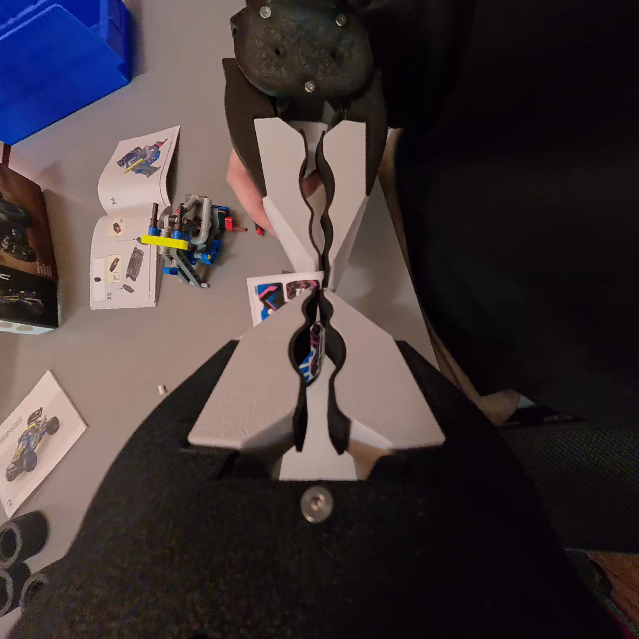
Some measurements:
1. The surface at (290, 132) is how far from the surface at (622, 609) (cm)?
105.3 cm.
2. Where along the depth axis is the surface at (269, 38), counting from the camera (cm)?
13.9 cm.
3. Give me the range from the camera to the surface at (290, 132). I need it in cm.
14.5 cm.
